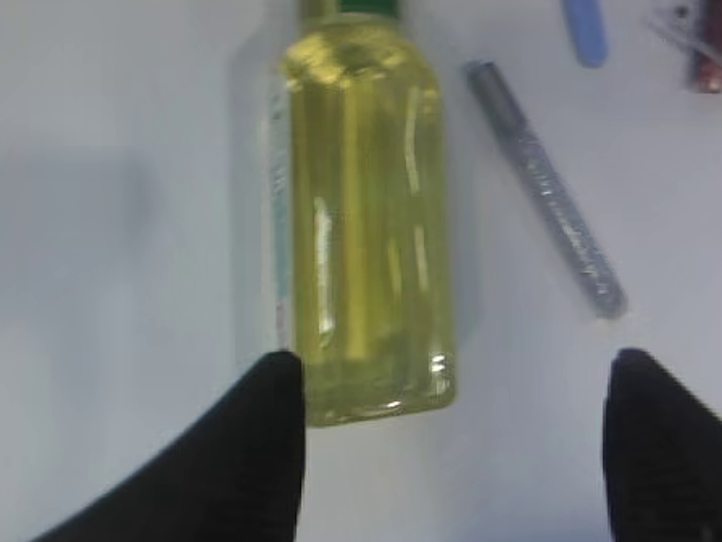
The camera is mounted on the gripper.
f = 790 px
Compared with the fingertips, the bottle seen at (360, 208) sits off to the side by 3.2 centimetres to the left.
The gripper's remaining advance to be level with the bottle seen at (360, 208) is 15.4 centimetres.
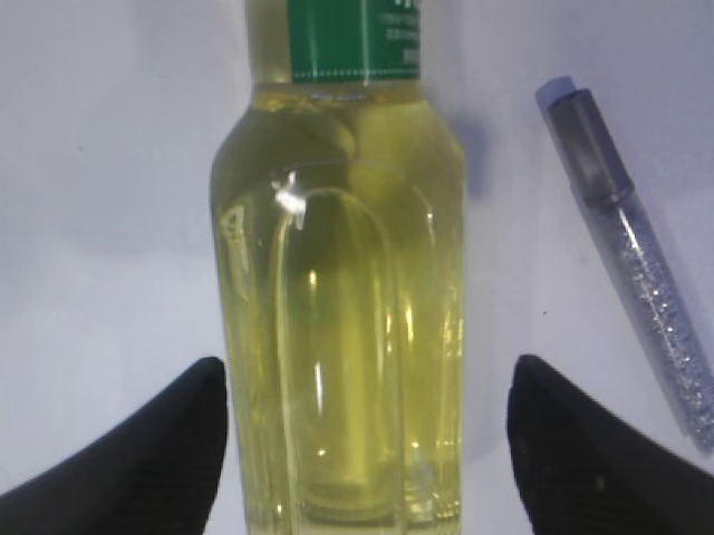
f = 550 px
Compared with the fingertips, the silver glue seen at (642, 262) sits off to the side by 8.2 centimetres to the right.
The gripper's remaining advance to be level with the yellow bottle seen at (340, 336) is 1.0 centimetres.
